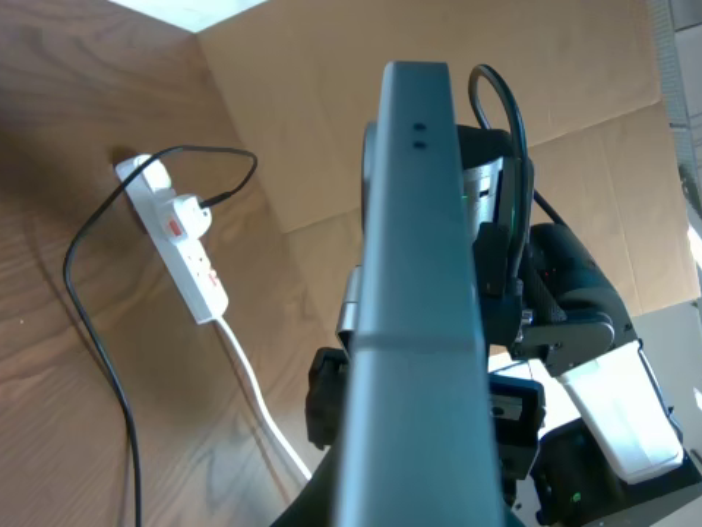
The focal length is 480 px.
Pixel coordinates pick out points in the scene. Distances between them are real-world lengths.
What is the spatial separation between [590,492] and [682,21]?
11.513 ft

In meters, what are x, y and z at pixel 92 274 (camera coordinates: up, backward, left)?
(-0.010, -0.464, 0.238)

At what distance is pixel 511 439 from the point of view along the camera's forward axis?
8.00 inches

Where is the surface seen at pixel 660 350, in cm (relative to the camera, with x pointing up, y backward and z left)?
(-70.9, -361.2, -251.2)

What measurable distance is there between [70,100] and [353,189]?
0.539 meters

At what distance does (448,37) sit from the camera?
2.758ft

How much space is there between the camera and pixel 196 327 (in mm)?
597

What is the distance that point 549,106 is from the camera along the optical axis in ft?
2.771

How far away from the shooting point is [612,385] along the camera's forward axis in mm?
286

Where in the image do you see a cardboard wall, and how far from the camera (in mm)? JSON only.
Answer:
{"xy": [342, 95], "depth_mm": 910}

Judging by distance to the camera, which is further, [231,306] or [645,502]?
[231,306]

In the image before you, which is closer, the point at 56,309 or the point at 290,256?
the point at 56,309

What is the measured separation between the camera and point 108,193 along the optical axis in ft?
1.720

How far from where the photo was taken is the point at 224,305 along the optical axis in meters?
0.630

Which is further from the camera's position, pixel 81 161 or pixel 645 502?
pixel 81 161

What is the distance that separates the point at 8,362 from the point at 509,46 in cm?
84.1

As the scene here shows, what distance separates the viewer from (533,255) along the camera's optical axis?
27.7cm

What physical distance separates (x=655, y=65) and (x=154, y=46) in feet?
2.755
